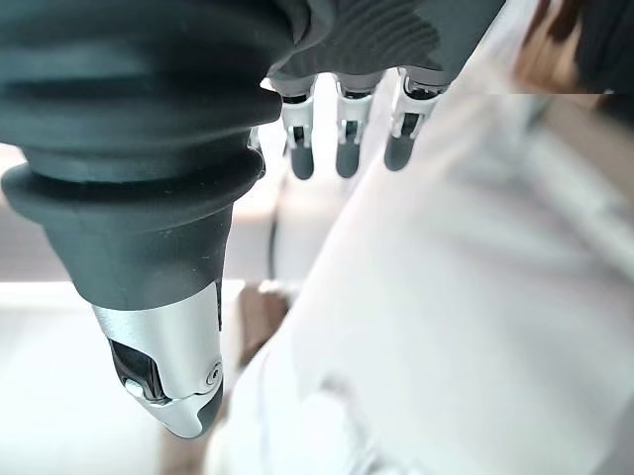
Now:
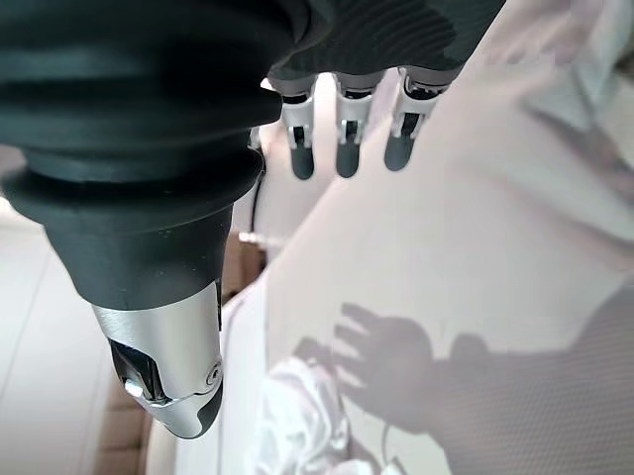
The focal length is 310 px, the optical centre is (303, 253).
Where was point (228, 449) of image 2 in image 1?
out of view
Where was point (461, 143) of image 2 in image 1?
[406, 185]
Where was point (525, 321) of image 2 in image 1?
[472, 337]
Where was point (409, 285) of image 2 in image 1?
[378, 316]
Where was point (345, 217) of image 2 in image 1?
[323, 258]
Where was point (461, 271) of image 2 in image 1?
[416, 299]
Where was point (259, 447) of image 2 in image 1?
out of view
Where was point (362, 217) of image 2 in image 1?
[335, 257]
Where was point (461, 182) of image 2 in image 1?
[409, 220]
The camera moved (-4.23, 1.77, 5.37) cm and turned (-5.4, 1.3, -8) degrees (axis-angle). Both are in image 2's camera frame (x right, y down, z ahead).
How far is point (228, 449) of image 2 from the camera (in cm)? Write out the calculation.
Same point in image 1: out of view, so can't triangulate
Depth ≈ 72.3 cm
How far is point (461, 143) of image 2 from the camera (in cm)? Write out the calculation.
Same point in image 1: (406, 185)
Lens distortion: small
Corrected for the turn = (406, 185) rotated by (5.4, -1.3, 8) degrees = (411, 169)
Disparity in x = 411 − 461 = -50 px
Pixels from centre = 411 − 303 = 108 px
Depth = (focal length × move right − pixels from centre × move ahead) / disparity = (310 × (-4.23) − 108 × 5.37) / (-50) = (-1311.3 − 579.96) / (-50) = -1891.26 / (-50) = 37.8 cm
